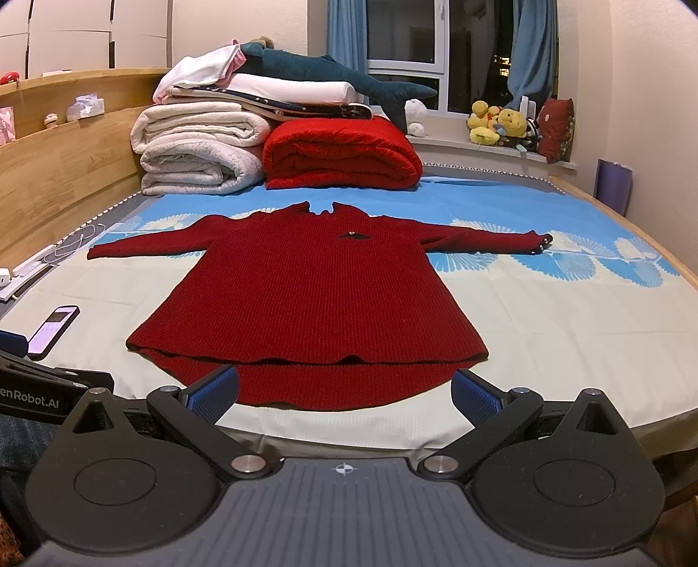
Say the depth of point x=410, y=45.
1.912 m
What is the true 3D distance from point x=410, y=45 to point x=213, y=31?
1.448 m
How do point x=359, y=182 and point x=359, y=339 compare, which is closer to the camera?
point x=359, y=339
What's the range from the camera to point x=201, y=331?
0.444 m
How far from point x=551, y=229 is point x=359, y=339?
0.816 m
Tell me the distance from the camera to point x=551, y=229.
0.877 m
